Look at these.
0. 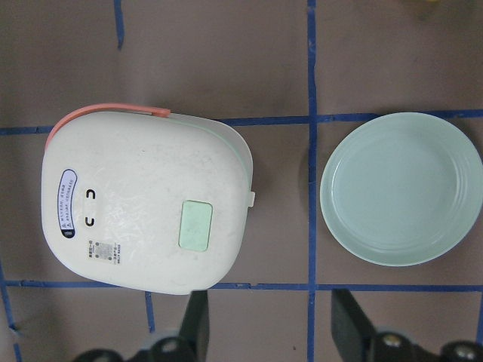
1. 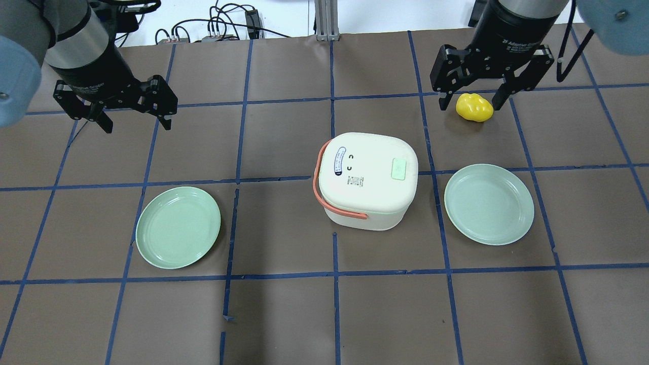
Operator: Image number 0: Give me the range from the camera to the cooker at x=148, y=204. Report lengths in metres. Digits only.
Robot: 0.298
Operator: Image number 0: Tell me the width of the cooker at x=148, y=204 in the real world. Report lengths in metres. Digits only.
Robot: 0.186
